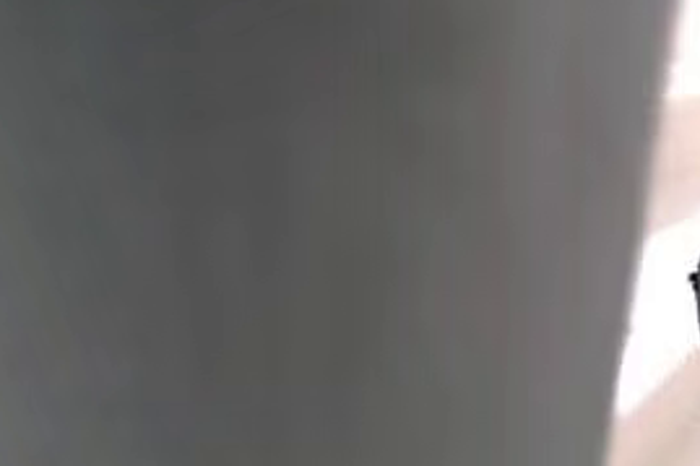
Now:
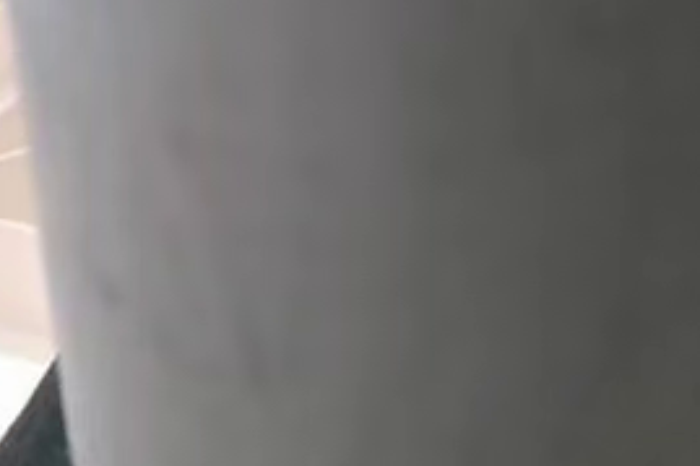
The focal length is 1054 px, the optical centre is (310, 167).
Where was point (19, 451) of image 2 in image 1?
on the gripper
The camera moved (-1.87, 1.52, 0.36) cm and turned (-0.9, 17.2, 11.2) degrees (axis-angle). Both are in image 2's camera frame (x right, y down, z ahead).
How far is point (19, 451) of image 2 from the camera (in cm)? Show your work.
In image 1: it moves with the camera, so can't triangulate
Depth by eye ≈ 7.0 cm
